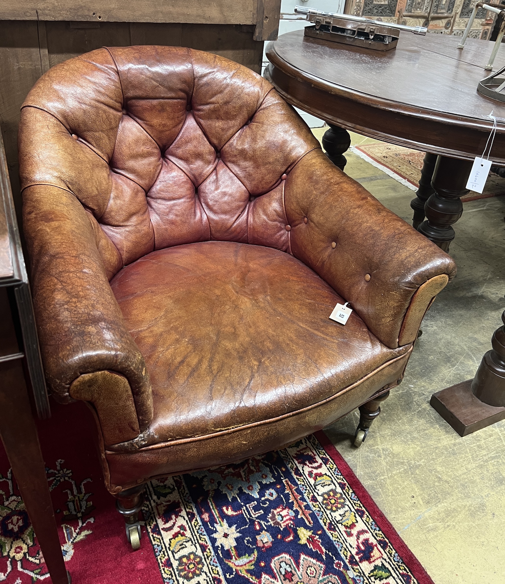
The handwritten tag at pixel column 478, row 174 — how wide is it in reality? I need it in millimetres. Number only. 38
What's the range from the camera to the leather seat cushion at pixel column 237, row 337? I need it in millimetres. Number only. 1467
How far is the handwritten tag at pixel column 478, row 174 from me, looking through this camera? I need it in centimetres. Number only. 151.3
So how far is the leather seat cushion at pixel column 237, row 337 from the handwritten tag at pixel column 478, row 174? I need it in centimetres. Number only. 61.3
